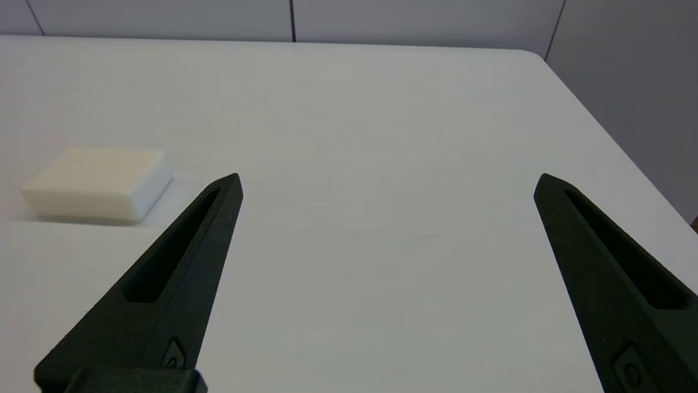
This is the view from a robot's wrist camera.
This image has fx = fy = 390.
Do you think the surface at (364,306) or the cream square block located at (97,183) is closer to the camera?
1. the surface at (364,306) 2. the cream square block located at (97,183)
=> 1
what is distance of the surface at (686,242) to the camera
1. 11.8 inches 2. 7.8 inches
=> 1
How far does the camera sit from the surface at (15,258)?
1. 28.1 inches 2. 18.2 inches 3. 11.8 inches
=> 3
